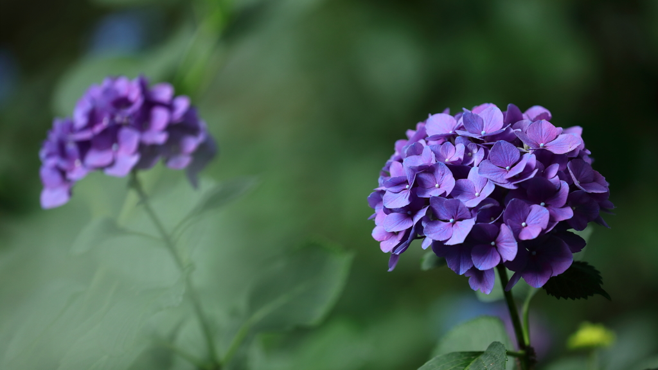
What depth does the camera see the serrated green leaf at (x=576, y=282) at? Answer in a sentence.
The serrated green leaf at (x=576, y=282) sits 474 millimetres from the camera.

